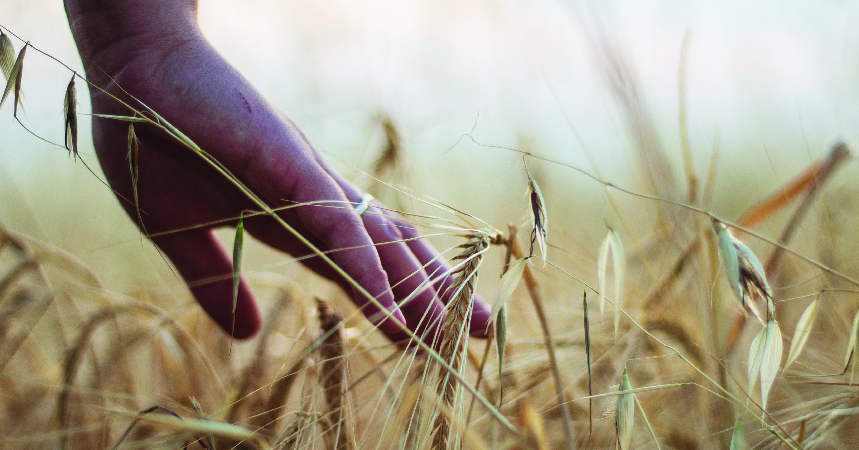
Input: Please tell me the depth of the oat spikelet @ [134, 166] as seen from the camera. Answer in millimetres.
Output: Around 196 millimetres.
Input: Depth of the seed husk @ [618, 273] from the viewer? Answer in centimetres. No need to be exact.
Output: I'd estimate 17 centimetres.
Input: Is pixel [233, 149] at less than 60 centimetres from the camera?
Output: yes
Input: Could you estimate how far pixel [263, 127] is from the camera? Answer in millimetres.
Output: Roughly 244 millimetres.
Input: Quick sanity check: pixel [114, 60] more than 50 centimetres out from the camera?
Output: no
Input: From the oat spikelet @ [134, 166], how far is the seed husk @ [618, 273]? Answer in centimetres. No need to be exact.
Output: It's about 18 centimetres.
